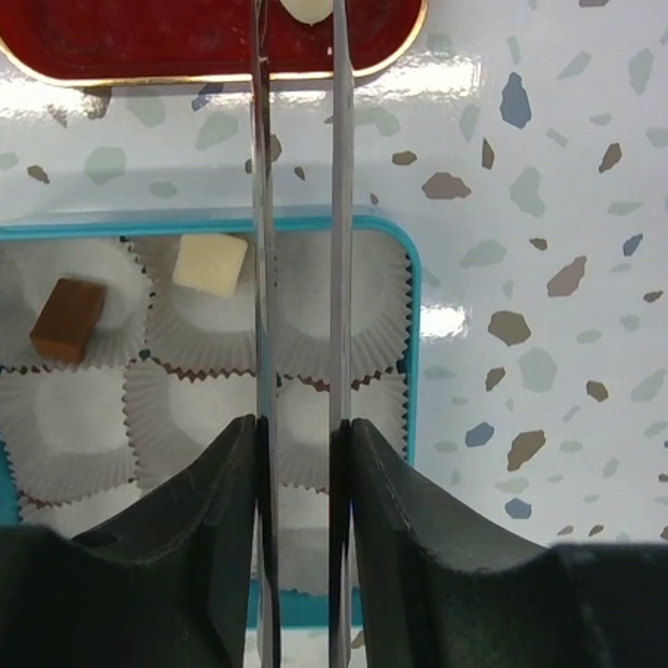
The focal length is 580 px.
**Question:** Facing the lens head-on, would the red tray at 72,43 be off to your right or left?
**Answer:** right

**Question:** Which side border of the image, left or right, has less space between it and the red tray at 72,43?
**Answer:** left

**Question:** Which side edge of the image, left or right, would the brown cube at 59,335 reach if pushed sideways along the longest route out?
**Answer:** right

